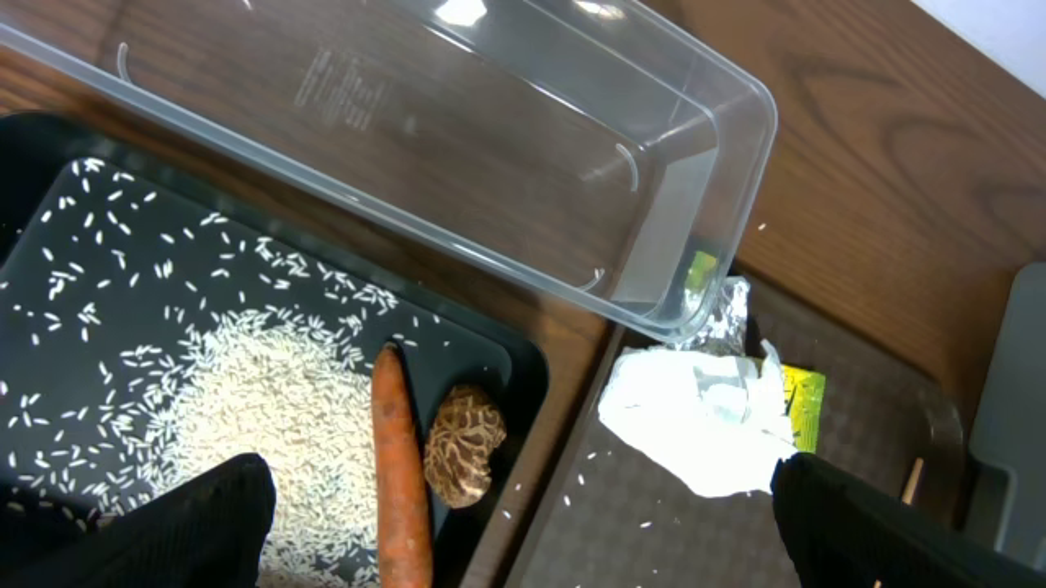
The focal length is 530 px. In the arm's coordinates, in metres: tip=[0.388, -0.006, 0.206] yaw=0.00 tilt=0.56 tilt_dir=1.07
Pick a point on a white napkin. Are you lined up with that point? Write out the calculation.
White napkin: pixel (692, 407)
Spot straight below the gripper: (414, 365)
Offset right in the image ≈ 0.156 m
Offset up in the image ≈ -0.024 m
Image right, in the arm's axes = (cos(yaw), sin(yaw)) = (cos(0.00), sin(0.00)) = (1.000, 0.000)
Image up, in the arm's axes = (-sin(yaw), cos(yaw)) = (0.000, 1.000)
Move = offset right · image right + offset up · image up = 0.156 · (1.000, 0.000) + (-0.024) · (0.000, 1.000) = (0.156, -0.024) m
Goal = tip + move = (0.388, -0.006) + (0.156, -0.024) = (0.544, -0.030) m
Length of the move = √(0.156² + (-0.024)²) = 0.158 m
Lined up (within 0.02 m)? 0.158 ≥ 0.02, so no
